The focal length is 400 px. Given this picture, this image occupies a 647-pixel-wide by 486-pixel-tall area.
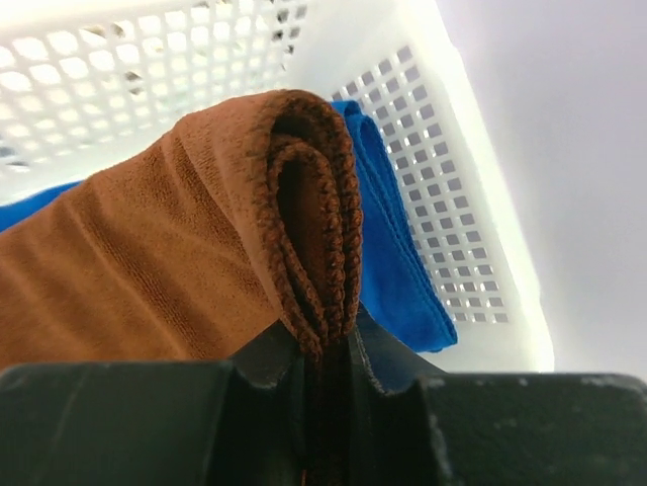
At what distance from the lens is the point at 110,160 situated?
0.228m

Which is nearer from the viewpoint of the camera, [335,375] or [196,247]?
[335,375]

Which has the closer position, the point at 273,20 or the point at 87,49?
the point at 87,49

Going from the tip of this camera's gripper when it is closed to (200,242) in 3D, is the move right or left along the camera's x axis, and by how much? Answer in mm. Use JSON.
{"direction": "left", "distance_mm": 43}

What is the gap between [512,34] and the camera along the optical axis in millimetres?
184

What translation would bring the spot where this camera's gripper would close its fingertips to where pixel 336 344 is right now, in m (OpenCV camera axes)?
(0.002, 0.005, -0.055)

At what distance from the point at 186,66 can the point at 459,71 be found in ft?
0.462

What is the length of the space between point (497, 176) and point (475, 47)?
67mm

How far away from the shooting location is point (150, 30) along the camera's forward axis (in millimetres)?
165

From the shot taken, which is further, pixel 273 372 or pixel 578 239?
pixel 578 239

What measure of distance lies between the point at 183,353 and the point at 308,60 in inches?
7.01

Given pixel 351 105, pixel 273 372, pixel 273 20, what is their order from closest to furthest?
1. pixel 273 372
2. pixel 273 20
3. pixel 351 105

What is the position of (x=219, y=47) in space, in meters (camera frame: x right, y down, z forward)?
(-0.057, -0.103, 0.201)

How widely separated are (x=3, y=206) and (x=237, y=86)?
0.140 metres

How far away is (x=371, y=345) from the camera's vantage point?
0.090m

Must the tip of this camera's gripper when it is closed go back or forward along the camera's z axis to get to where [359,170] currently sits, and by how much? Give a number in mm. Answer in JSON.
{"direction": "forward", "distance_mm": 78}

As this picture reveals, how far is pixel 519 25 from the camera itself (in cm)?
17.9

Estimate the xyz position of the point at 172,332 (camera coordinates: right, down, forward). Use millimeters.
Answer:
(-58, 30, 144)

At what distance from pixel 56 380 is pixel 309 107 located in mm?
78

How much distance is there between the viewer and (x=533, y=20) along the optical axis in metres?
0.173

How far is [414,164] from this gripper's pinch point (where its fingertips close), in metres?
0.118

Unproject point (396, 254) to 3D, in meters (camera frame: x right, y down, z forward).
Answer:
(0.040, 0.003, 0.243)

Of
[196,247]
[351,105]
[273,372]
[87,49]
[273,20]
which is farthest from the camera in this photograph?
[351,105]

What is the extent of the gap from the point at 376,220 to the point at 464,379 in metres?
0.207

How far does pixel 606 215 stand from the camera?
182 millimetres

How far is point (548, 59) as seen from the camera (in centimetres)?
17.5

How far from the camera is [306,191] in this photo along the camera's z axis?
97 millimetres
